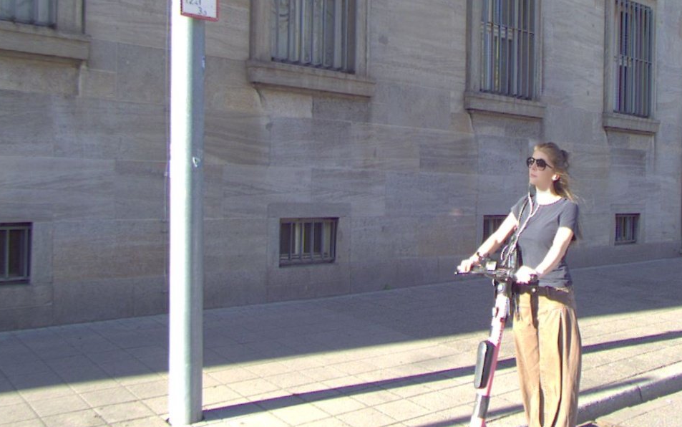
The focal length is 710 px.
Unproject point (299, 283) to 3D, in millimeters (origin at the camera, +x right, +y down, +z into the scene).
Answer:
(-451, 758, 8130)

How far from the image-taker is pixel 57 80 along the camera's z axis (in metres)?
6.59

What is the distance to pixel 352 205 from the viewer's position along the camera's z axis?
28.0 ft

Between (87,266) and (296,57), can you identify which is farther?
(296,57)

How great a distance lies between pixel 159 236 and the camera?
7.18 metres

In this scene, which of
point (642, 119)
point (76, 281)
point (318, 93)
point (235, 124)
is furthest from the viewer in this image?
point (642, 119)

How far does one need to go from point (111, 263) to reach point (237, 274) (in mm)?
1333

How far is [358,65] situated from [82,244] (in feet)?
12.1

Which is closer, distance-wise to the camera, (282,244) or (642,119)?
(282,244)

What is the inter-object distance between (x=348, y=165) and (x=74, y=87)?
3.19 meters

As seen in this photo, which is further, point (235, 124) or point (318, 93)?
point (318, 93)

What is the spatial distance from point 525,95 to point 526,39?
2.70 ft

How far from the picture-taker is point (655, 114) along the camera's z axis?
488 inches

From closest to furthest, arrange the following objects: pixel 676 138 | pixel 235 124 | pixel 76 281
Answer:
pixel 76 281 < pixel 235 124 < pixel 676 138

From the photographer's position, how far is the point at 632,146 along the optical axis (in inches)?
479

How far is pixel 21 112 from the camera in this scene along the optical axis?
252 inches

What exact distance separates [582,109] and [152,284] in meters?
7.54

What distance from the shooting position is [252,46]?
303 inches

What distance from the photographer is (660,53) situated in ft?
41.3

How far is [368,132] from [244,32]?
1.95m

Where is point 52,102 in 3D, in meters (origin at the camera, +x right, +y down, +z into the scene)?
(-2.58, -0.96, 6.57)

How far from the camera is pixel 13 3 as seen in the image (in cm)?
656

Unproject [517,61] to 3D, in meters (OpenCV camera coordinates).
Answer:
(2.71, -2.24, 10.66)
